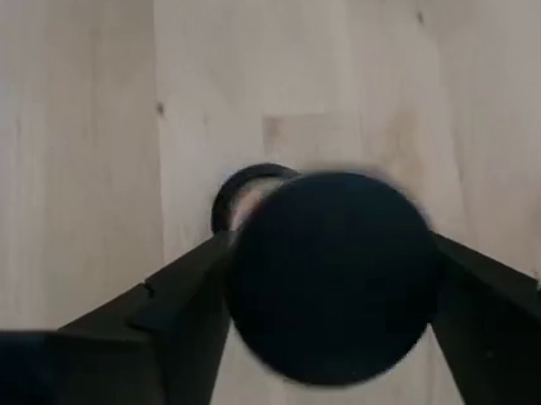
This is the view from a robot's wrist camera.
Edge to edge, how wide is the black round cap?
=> 3.8 cm
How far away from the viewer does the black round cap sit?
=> 7.5 cm
